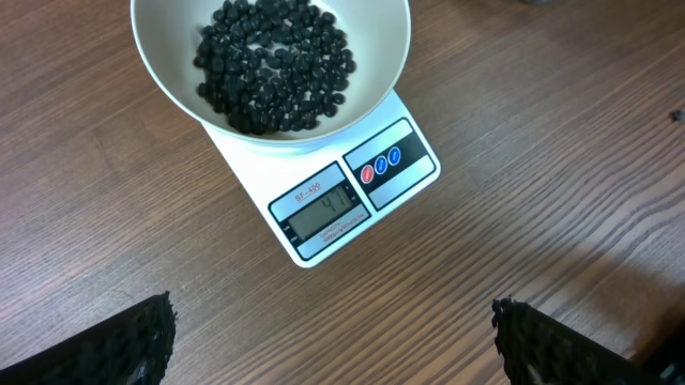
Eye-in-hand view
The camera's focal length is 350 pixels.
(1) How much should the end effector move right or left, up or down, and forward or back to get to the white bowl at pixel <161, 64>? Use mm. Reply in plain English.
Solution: Should be 110 mm to the left, 50 mm up and 151 mm forward.
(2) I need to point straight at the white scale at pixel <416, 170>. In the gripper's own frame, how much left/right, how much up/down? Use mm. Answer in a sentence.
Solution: To center the white scale at pixel <416, 170> on the tool axis, the gripper moves 64 mm to the right and 43 mm down.
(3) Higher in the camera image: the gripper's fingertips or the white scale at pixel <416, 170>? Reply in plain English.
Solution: The white scale at pixel <416, 170> is higher in the camera image.
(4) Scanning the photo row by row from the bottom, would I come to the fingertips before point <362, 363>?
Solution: No.
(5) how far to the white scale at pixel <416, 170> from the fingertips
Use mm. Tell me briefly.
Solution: Approximately 222 mm.
